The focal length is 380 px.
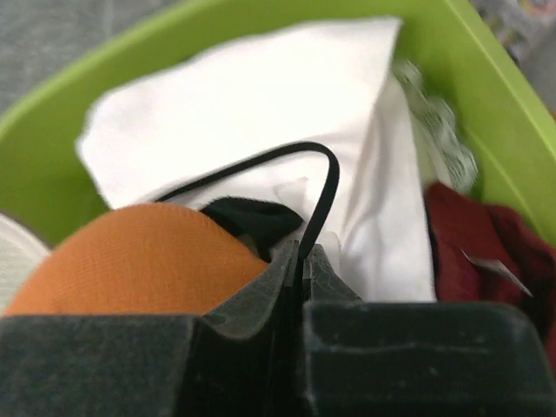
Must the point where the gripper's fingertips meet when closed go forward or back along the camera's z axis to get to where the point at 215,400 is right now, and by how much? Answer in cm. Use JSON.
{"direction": "back", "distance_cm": 10.6}

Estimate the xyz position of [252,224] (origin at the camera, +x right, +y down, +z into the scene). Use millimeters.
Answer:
(-10, 6, 153)

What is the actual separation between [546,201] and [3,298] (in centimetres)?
25.8

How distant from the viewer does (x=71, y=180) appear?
9.88 inches

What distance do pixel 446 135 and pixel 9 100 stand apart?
1.119ft

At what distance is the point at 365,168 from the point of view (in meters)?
0.16

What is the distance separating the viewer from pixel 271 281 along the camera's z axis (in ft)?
0.34

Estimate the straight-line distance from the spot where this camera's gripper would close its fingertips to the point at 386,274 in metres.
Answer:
0.03

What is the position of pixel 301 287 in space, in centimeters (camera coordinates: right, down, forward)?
(0.7, 2.1, 10.0)

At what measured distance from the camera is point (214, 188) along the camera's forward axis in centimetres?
17.8

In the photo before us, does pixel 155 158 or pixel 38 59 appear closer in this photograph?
pixel 155 158

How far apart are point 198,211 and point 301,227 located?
0.141 ft

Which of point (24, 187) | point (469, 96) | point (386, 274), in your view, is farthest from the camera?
point (24, 187)

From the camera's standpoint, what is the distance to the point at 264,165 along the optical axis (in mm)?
175

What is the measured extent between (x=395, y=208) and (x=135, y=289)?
0.10m

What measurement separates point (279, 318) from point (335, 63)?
139 mm

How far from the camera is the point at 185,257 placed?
13.1 centimetres

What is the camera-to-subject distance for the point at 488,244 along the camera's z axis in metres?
0.15

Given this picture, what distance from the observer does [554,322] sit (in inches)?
4.65

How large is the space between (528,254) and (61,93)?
0.24m

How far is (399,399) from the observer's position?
2.8cm

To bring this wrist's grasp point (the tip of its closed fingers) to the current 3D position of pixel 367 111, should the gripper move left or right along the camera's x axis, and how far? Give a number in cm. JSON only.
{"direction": "right", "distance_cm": 2.9}

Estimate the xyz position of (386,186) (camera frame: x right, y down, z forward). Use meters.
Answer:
(0.047, -0.010, 0.160)

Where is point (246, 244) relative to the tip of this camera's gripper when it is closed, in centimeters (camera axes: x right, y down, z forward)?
(-2.3, -0.4, 0.5)

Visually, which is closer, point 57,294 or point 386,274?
point 57,294

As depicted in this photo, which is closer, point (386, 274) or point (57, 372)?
point (57, 372)

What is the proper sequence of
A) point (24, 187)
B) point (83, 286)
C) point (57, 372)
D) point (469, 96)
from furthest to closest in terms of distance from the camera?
point (24, 187)
point (469, 96)
point (83, 286)
point (57, 372)
